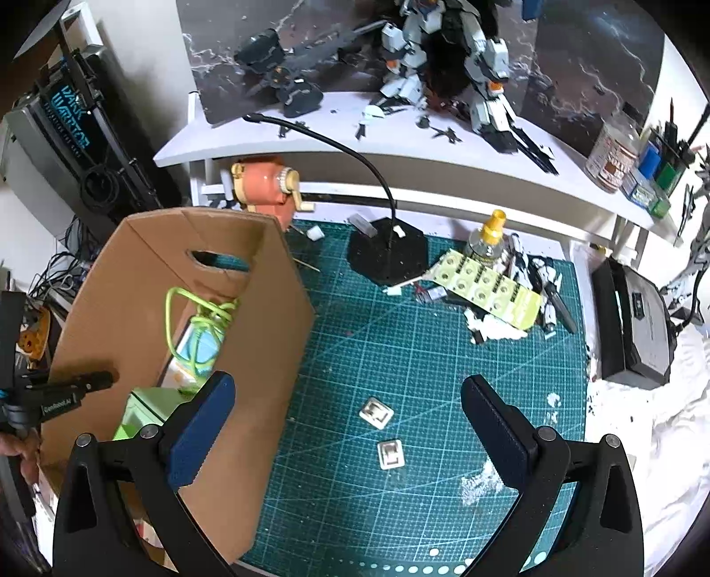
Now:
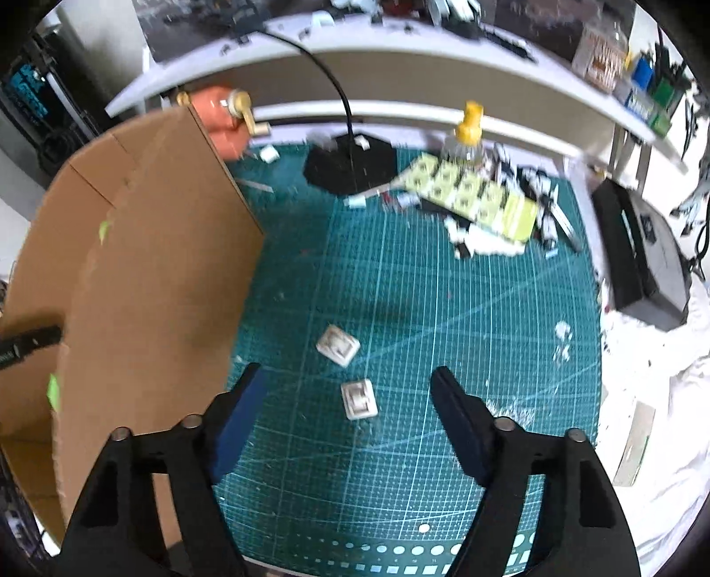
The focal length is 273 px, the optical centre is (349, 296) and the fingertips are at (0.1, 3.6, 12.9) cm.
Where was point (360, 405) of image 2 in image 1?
[393, 459]
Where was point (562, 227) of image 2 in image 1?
[561, 312]
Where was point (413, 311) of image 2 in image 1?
[436, 387]
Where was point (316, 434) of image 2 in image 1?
[354, 480]
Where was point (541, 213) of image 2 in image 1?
[545, 301]
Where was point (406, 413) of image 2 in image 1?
[426, 465]
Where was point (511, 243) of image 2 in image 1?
[517, 329]
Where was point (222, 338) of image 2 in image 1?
[277, 402]
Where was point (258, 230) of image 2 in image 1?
[309, 309]
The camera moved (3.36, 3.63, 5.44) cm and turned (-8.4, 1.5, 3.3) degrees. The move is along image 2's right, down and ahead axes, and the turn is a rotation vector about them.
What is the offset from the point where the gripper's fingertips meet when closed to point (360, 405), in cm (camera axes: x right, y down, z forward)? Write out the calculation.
In image 1: (393, 459)
Lens distortion: too large to triangulate
Depth by eye ≈ 19.1 cm
Right of the camera ≈ 0.9 cm
Down from the camera ≈ 8.1 cm
Offset = (right, down, depth) - fingertips = (0.9, 8.1, 19.1) - (0.1, 3.6, 12.9) = (0.8, 4.5, 6.2) cm
Between the fingers? no
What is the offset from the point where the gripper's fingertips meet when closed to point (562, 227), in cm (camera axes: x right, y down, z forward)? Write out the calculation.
In image 1: (561, 312)
Lens distortion: too large to triangulate
Depth by eye ≈ 20.7 cm
Right of the camera ≈ 21.6 cm
Down from the camera ≈ -6.9 cm
Offset = (right, down, depth) - fingertips = (21.6, -6.9, 20.7) - (0.1, 3.6, 12.9) = (21.5, -10.5, 7.8) cm
Between the fingers? no
